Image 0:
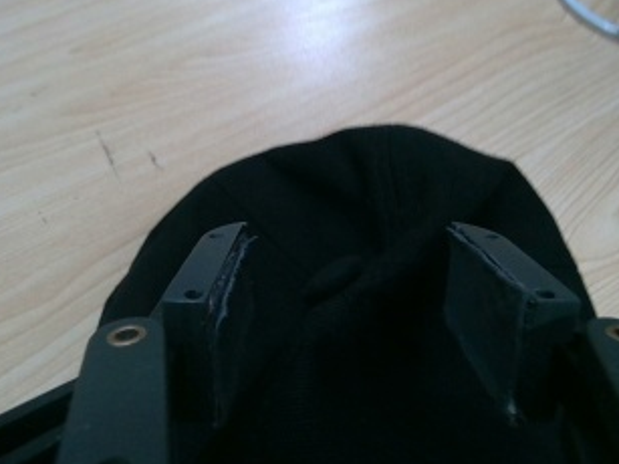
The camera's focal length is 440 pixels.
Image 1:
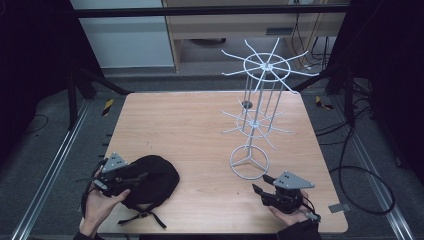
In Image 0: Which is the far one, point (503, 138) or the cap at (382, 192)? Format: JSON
{"value": "point (503, 138)"}

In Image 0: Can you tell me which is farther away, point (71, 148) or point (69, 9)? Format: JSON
{"value": "point (69, 9)"}

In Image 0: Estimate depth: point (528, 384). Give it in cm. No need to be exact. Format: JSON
{"value_cm": 7}

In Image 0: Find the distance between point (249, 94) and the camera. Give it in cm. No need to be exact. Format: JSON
{"value_cm": 27}

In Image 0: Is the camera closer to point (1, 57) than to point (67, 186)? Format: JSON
{"value": false}

